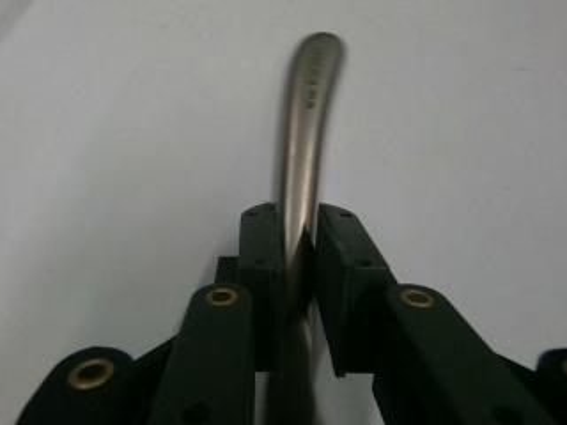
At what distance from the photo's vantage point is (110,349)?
0.195 ft

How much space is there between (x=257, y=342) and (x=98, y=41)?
137 mm

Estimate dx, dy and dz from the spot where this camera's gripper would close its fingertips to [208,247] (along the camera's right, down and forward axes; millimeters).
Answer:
(-26, 3, 0)

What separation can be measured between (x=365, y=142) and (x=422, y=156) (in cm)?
2.0

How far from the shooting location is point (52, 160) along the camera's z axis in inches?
4.91

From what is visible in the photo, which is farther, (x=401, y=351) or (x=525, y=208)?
(x=525, y=208)

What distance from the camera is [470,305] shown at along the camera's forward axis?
112mm

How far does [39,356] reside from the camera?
0.10 meters

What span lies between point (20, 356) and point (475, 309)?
125 millimetres

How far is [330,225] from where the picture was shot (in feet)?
0.29

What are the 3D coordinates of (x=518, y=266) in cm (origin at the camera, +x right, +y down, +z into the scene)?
(7.0, 1.6, 11.8)

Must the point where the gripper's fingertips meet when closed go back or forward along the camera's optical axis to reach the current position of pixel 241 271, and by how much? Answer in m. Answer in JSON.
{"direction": "back", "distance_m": 0.039}

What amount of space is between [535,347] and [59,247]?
0.454 feet

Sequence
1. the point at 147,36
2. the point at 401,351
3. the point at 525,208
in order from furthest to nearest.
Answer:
the point at 147,36, the point at 525,208, the point at 401,351

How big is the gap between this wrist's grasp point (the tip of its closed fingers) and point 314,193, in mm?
16

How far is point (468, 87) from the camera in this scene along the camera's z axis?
14.8cm

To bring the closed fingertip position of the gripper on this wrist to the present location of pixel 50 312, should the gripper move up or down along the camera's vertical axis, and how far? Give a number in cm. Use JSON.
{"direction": "down", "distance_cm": 2.0}

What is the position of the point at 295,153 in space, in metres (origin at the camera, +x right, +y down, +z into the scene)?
(0.003, -0.018, 0.117)

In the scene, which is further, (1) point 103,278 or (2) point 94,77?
(2) point 94,77

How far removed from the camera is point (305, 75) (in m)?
0.14

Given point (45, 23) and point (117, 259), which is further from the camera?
point (45, 23)

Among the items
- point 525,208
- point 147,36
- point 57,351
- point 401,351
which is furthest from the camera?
point 147,36

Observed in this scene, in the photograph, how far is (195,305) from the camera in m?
0.07

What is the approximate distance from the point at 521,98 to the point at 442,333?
12.3cm

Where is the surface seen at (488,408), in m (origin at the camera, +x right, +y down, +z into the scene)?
(0.025, 0.024, 0.048)

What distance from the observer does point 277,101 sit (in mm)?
139

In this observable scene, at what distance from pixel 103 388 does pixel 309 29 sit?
0.15m
